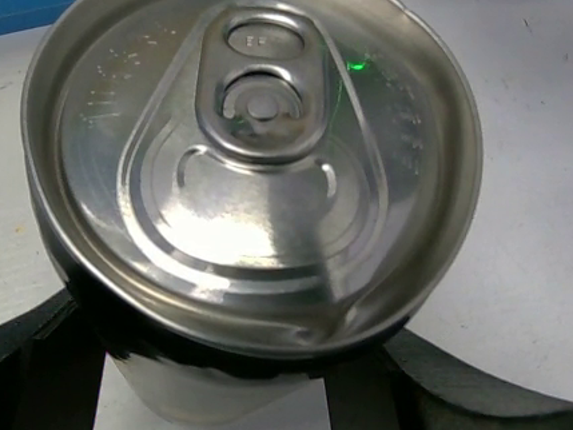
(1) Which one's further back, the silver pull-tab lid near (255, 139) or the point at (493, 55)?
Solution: point at (493, 55)
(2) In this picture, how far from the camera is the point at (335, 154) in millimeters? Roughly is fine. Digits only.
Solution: 88
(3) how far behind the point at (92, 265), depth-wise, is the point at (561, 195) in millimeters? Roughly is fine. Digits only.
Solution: 208
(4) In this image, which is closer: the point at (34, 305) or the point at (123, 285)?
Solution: point at (123, 285)
